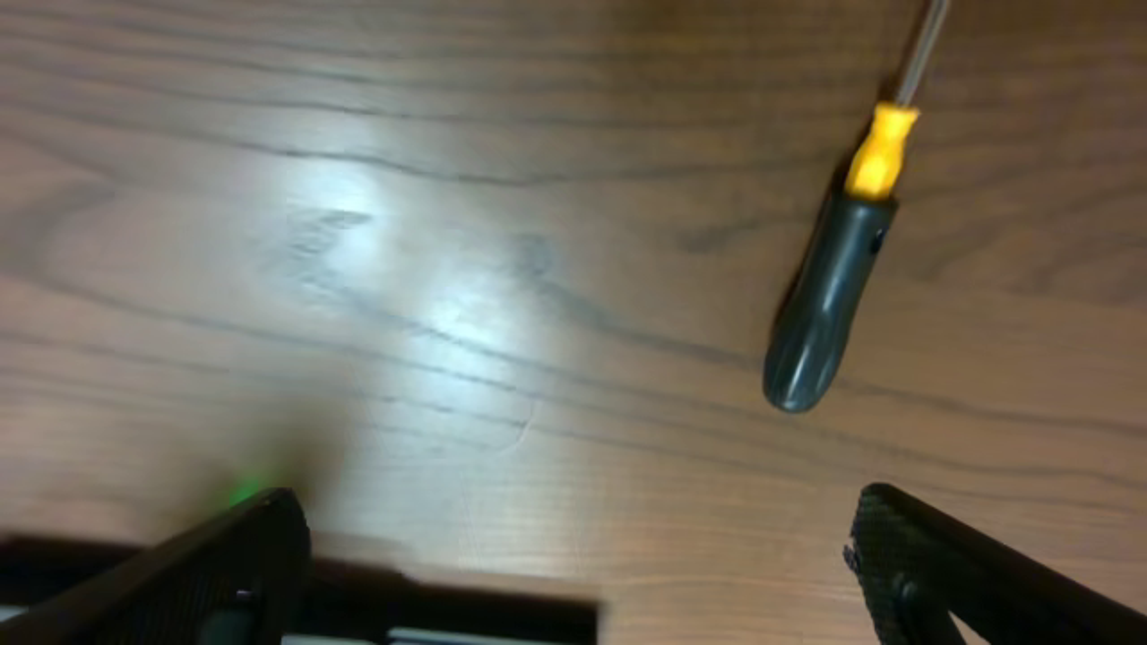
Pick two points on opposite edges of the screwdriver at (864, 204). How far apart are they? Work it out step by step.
Actual span ≈ 1.7 cm
Edges: (830, 192), (892, 215)
Apparent span = √((892 - 830)² + (215 - 192)²) = 66 px
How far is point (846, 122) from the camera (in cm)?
15.7
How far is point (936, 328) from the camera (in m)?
0.194
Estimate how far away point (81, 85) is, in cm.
15.8
